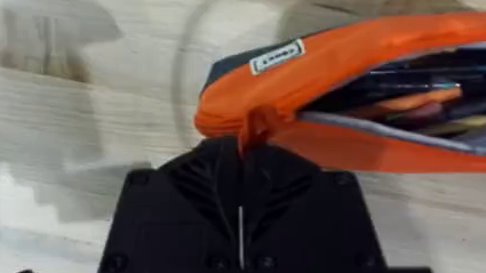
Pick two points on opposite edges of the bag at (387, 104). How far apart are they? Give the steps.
Physical size ≈ 8.7 cm
Endpoints: (387, 17), (387, 170)
Apparent size = 170 - 17 = 153 px
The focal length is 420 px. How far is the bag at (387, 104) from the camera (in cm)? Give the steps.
Depth = focal length · physical size / apparent size = 420 · 8.7 / 153 = 23.9 cm
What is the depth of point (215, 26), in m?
0.314
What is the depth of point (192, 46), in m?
0.318
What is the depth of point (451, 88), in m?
0.263
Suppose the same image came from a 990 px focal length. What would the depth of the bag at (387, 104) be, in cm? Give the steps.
Depth = focal length · physical size / apparent size = 990 · 8.7 / 153 = 56.3 cm
